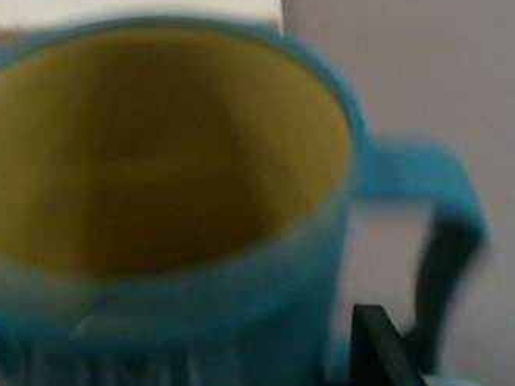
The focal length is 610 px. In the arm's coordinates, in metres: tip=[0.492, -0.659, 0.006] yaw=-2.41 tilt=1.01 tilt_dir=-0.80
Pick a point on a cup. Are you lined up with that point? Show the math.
Cup: pixel (128, 193)
Spot straight below the gripper: (173, 338)
Error right in the image ≈ -0.008 m
Error up in the image ≈ 0.015 m
Image right, in the arm's axes = (cos(yaw), sin(yaw)) = (cos(-2.41), sin(-2.41)) = (-0.744, -0.668)
Image up, in the arm's axes = (-sin(yaw), cos(yaw)) = (0.668, -0.744)
Move = error right * image right + error up * image up = -0.008 * (-0.744, -0.668) + 0.015 * (0.668, -0.744) = (0.016, -0.006) m
Goal = tip + move = (0.492, -0.659) + (0.016, -0.006) = (0.508, -0.665) m
Distance to move = sqrt(0.016^2 + (-0.006)^2) = 0.017 m
Lined up (within 0.02 m)? 0.017 < 0.02, so yes
